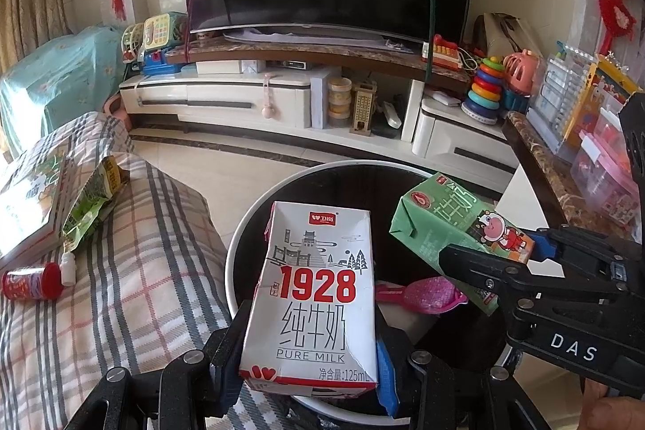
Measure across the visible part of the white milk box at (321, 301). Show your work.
Actual span: about 4.5 cm
Endpoints: (255, 295), (373, 307)
Span in pixels = sqrt((373 - 255)^2 + (307 - 295)^2) = 119 px
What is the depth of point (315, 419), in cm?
11.7
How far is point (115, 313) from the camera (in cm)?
15.7
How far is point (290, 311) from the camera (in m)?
0.098
